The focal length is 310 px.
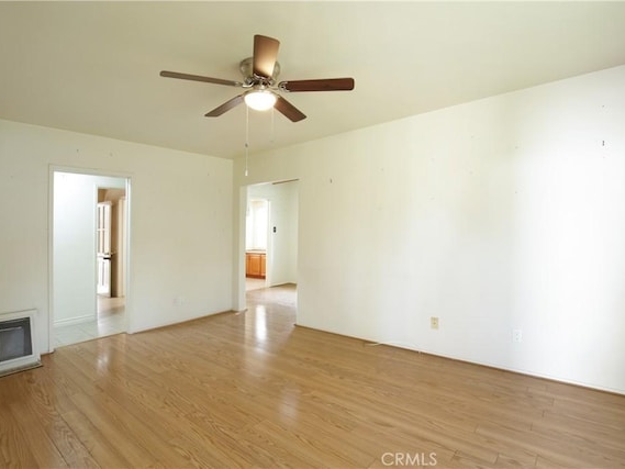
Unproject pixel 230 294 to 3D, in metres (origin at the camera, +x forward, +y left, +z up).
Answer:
(5.37, 1.43, -1.04)

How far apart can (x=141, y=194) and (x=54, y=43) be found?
2.44m

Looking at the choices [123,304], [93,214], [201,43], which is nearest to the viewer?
[201,43]

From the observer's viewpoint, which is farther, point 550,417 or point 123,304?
point 123,304

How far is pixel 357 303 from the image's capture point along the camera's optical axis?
3.89 m

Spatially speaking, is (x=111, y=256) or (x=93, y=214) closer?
(x=93, y=214)

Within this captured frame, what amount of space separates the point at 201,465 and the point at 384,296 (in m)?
2.48

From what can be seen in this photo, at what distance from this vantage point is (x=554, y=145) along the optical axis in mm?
2743

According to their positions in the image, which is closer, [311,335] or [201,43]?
[201,43]

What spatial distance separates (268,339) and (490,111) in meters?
3.42

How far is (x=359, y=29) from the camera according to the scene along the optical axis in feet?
6.29

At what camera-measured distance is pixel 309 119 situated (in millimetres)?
3395

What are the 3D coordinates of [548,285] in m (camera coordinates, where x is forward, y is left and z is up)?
(2.76, -2.04, -0.44)

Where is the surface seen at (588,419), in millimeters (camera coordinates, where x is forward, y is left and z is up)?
(2229, -1912, -1282)

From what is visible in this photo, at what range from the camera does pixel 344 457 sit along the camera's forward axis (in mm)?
1844

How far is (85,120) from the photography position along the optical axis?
326cm

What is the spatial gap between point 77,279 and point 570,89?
20.3ft

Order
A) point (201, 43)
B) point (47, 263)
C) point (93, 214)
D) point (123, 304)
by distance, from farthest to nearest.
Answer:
1. point (123, 304)
2. point (93, 214)
3. point (47, 263)
4. point (201, 43)

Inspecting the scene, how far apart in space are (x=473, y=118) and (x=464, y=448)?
2772 mm

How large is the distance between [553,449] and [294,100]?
3.13m

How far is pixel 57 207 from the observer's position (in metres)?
4.29

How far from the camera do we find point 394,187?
3.60 metres

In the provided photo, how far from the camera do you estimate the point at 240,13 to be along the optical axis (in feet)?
5.75
